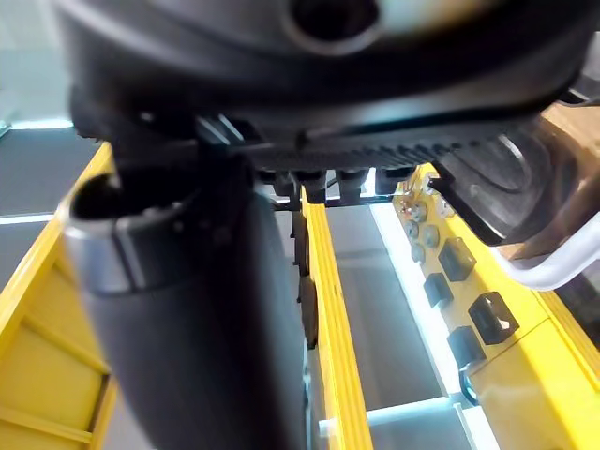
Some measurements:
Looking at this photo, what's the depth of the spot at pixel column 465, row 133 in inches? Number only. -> 2.5
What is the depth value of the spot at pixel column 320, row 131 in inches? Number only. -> 2.6
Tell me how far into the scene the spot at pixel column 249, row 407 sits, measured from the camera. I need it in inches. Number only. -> 2.4
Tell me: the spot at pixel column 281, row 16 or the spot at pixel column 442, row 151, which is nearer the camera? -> spot at pixel column 281, row 16
